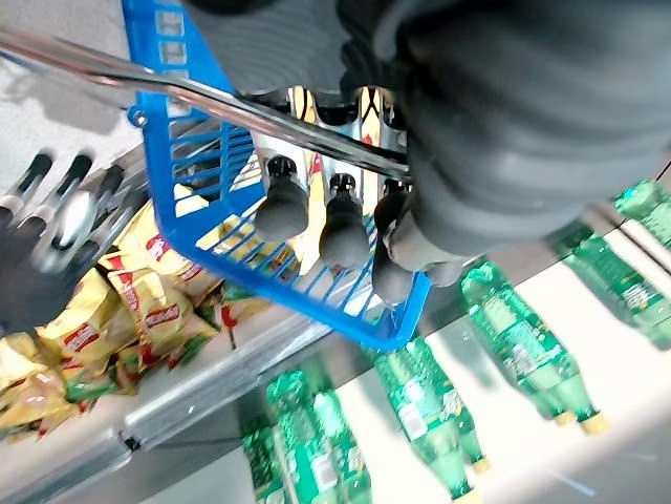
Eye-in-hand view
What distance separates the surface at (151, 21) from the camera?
203 mm

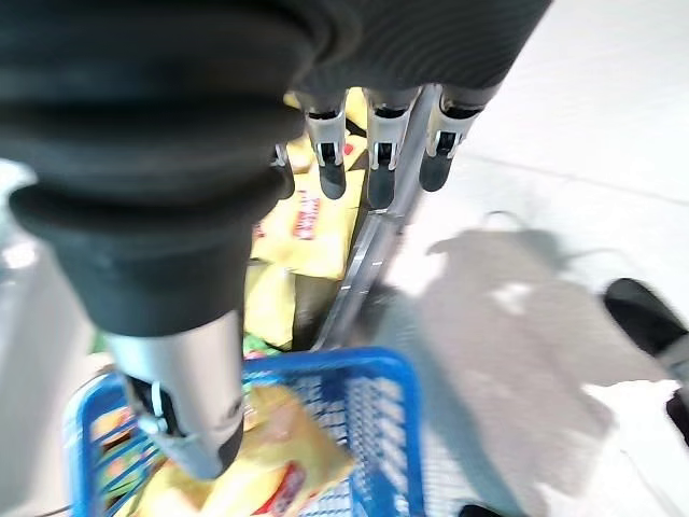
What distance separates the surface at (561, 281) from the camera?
532 mm

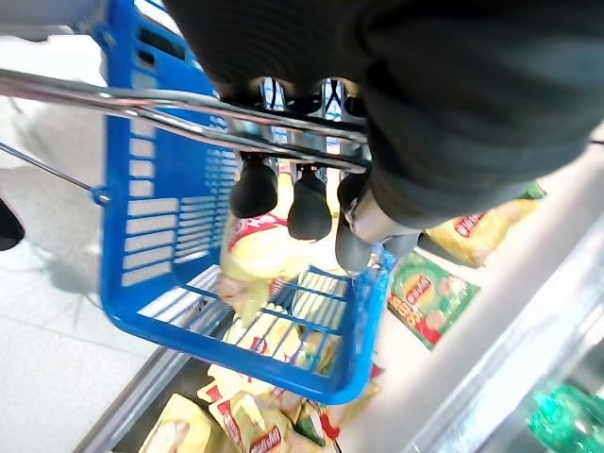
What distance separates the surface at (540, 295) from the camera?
272 mm

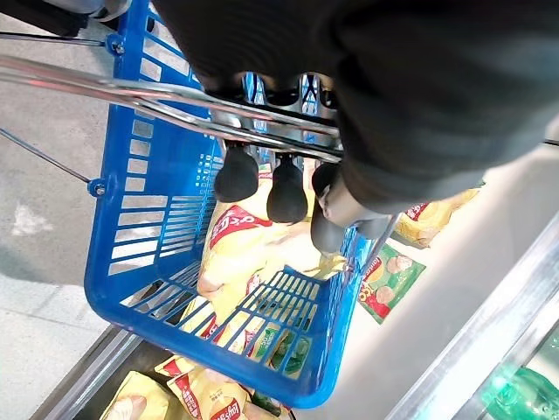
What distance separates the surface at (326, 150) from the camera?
118 mm

